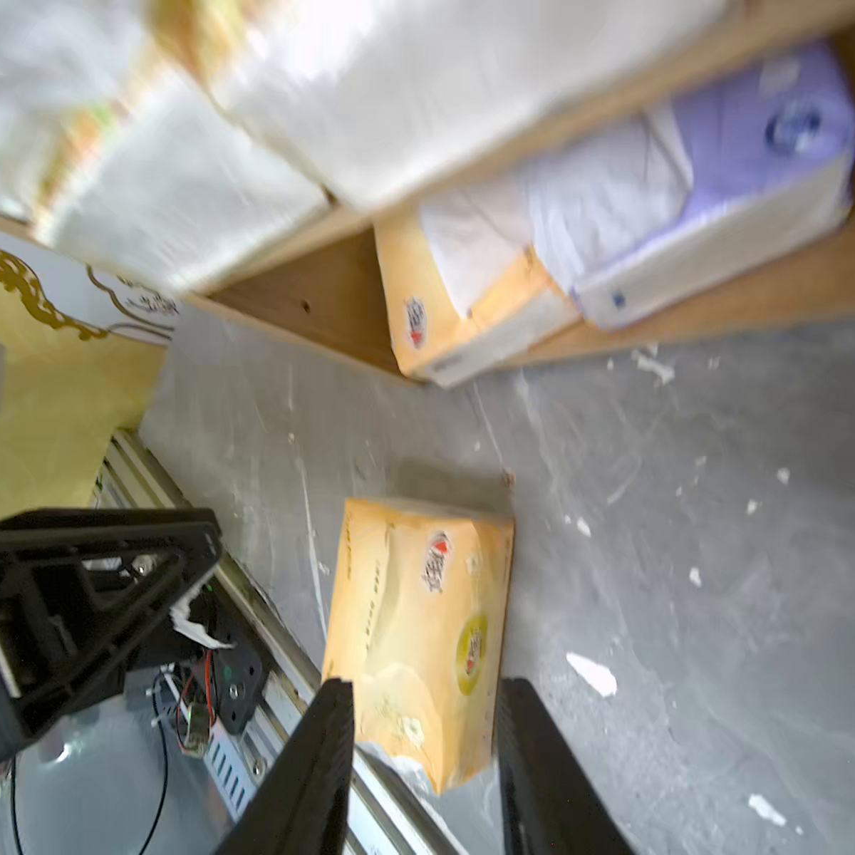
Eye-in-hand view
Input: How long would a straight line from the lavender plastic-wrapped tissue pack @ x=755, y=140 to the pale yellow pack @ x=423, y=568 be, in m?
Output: roughly 0.216 m
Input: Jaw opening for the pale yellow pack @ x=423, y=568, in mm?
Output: roughly 101 mm
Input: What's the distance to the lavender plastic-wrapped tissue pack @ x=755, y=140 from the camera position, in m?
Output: roughly 0.169 m
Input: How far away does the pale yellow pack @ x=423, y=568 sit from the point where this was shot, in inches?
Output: roughly 9.9 in
